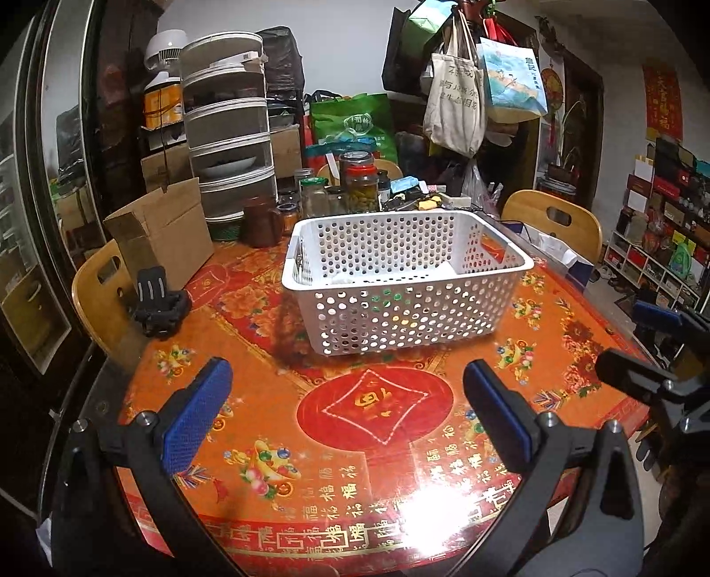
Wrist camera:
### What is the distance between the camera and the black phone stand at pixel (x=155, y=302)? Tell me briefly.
0.375m from the camera.

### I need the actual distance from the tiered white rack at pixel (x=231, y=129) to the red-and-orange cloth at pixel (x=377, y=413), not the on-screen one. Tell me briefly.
Around 0.672m, point to point.

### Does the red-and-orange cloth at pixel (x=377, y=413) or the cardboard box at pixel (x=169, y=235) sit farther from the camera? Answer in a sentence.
The cardboard box is farther.

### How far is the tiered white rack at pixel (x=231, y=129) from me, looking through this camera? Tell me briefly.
Close to 0.557m.

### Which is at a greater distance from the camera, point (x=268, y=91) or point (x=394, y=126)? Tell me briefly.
Point (x=394, y=126), by depth.

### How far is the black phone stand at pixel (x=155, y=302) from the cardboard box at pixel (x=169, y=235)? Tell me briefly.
Estimated: 0.147m.

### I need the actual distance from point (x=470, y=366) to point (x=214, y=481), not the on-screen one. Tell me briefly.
About 0.270m.

